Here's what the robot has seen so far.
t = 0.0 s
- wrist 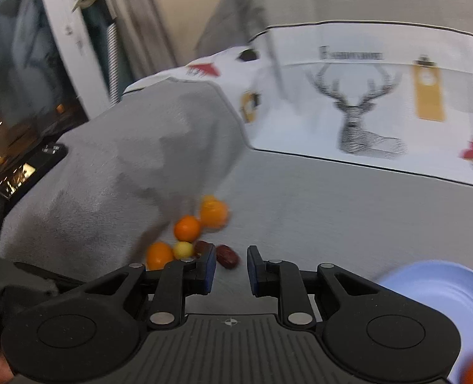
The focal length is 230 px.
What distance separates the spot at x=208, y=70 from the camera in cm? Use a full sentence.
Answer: Looking through the camera, the spot at x=208, y=70 is about 39.0 cm away.
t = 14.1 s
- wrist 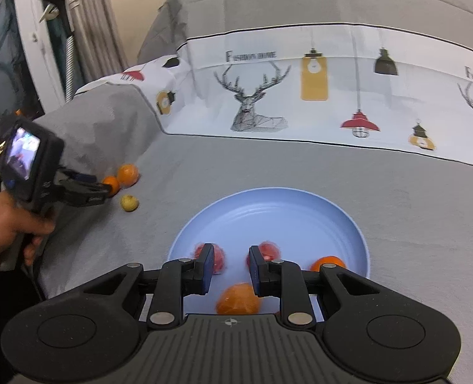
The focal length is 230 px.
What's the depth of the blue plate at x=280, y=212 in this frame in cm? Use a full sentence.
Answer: The camera sees the blue plate at x=280, y=212 at a depth of 27.6 cm.
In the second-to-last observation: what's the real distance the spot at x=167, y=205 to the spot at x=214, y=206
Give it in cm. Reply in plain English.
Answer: Straight-line distance, the spot at x=167, y=205 to the spot at x=214, y=206: 6.1 cm.
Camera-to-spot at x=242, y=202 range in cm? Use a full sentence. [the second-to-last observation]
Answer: The picture puts the spot at x=242, y=202 at a depth of 33.2 cm.
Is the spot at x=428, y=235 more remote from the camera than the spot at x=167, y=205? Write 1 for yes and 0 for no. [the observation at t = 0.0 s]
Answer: 0
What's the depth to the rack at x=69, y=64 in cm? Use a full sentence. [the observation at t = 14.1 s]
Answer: The rack at x=69, y=64 sits 55.3 cm from the camera.
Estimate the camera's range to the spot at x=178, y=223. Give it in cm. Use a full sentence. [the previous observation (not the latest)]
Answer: The picture puts the spot at x=178, y=223 at a depth of 29.0 cm.
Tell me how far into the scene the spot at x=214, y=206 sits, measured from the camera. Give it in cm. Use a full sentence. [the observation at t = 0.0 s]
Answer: Looking through the camera, the spot at x=214, y=206 is about 29.3 cm away.
